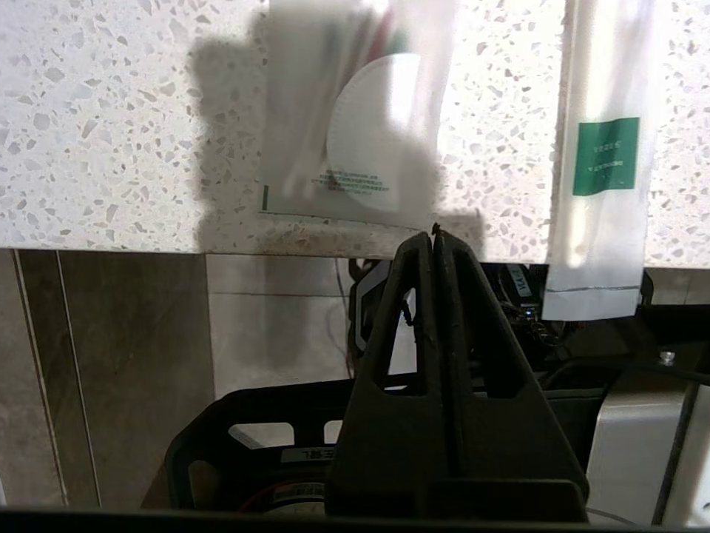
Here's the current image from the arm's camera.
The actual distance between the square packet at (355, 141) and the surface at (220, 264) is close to 101.1cm.
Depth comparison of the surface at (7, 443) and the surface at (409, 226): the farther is the surface at (7, 443).
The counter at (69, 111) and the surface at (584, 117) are 19.1cm apart.
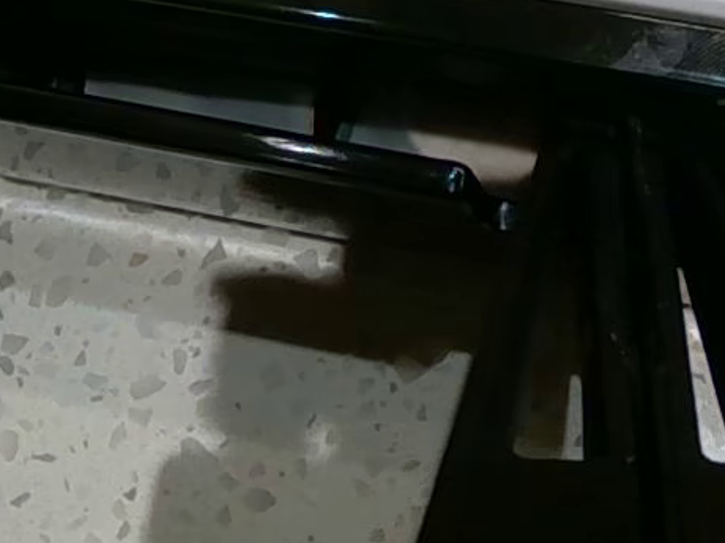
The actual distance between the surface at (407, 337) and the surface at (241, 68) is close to 5.8cm.
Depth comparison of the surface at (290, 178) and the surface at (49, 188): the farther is the surface at (49, 188).
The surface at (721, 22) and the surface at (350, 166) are 4.4cm apart.
